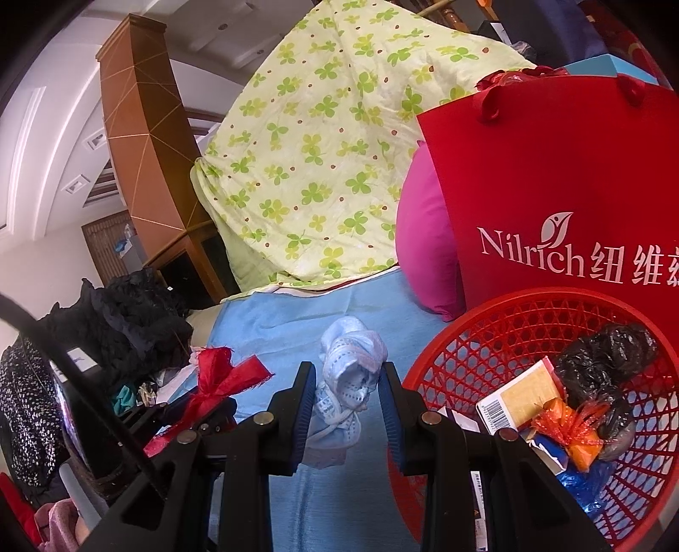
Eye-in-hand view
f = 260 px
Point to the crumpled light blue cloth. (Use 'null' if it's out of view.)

column 347, row 361

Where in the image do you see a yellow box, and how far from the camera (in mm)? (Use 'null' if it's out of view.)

column 522, row 392, 169 millimetres

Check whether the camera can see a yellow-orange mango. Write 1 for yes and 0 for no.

0

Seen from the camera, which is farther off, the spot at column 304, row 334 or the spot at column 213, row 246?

the spot at column 213, row 246

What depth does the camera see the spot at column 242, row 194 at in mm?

1046 millimetres

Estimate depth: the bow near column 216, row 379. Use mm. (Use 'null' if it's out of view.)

207 millimetres

